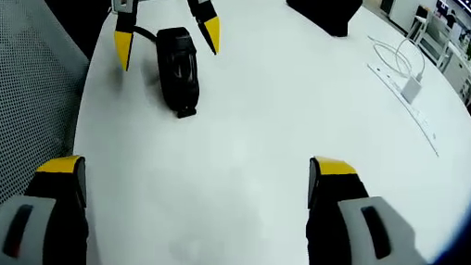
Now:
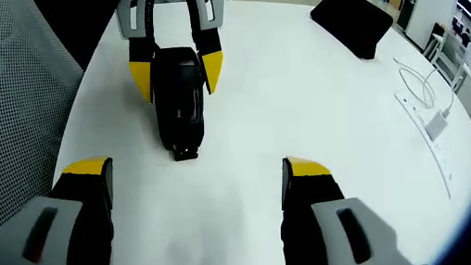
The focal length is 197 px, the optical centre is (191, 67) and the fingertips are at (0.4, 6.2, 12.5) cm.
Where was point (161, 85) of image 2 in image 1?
[163, 53]
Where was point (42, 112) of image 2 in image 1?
[50, 101]
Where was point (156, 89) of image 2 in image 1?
[159, 56]
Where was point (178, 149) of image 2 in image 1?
[180, 109]
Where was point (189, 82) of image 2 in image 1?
[185, 50]
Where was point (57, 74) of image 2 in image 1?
[66, 65]
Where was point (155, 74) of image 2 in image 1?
[158, 45]
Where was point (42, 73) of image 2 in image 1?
[51, 65]
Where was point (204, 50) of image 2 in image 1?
[203, 18]
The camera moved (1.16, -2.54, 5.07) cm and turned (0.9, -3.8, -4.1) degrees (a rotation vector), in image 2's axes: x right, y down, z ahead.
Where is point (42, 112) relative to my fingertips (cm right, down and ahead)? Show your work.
In image 1: (50, 101)
Lens distortion: too large to triangulate
Depth by eye ≈ 20.2 cm
Right of the camera ≈ -19.8 cm
Down from the camera ≈ 5.9 cm
From the fingertips = (right, down, depth) − fingertips = (-19.8, 5.9, 20.2) − (0.4, 6.2, 12.5) = (-20.2, -0.3, 7.7) cm
Is that point where the fingertips would close? no
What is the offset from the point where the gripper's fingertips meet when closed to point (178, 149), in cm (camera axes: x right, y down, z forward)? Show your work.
In image 1: (180, 109)
Lens distortion: too large to triangulate
Depth by eye ≈ 17.8 cm
Right of the camera ≈ -1.2 cm
Down from the camera ≈ 7.9 cm
From the fingertips = (right, down, depth) − fingertips = (-1.2, 7.9, 17.8) − (0.4, 6.2, 12.5) = (-1.6, 1.7, 5.3) cm
Is that point where the fingertips would close? no
